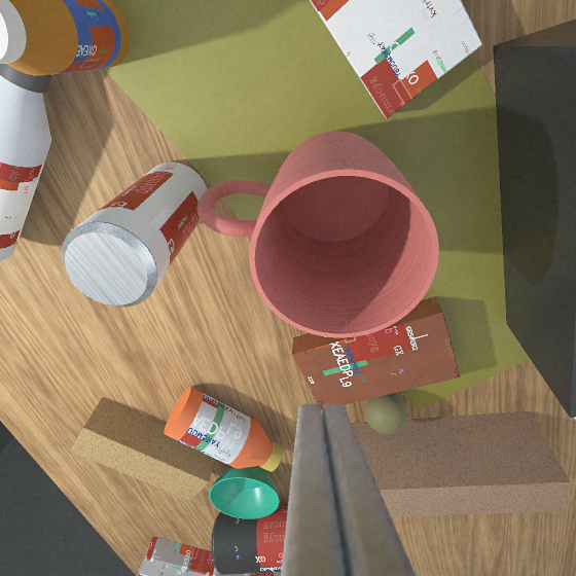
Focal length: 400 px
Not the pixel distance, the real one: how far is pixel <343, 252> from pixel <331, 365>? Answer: 0.118m
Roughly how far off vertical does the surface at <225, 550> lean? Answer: 45°
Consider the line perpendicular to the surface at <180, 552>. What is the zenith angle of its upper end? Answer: 90°
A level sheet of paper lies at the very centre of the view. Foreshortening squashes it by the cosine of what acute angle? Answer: 31°
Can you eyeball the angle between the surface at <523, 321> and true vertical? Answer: 0°
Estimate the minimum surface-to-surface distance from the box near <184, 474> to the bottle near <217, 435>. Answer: 0.037m
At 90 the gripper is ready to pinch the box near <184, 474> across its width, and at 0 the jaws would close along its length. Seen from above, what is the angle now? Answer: 33°
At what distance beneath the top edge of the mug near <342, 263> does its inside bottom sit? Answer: 0.121m
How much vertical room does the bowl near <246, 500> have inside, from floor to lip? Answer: 0.030m
